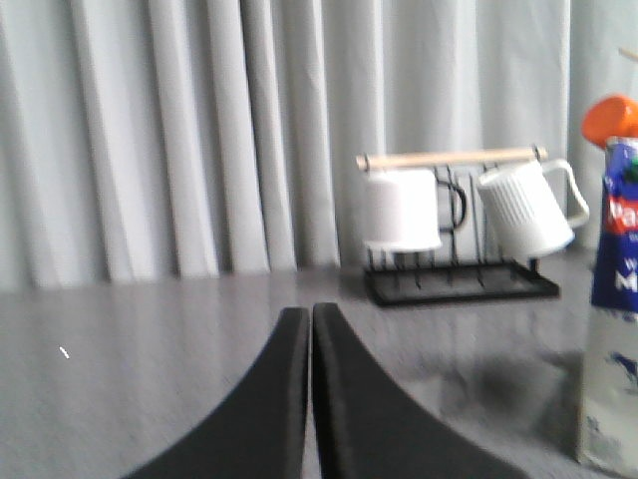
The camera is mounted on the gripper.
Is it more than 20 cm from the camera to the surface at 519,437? yes
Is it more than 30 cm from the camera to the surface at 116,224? yes
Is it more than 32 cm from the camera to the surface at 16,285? yes
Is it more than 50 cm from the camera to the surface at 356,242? yes
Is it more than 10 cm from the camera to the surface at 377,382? no
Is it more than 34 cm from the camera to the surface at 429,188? yes
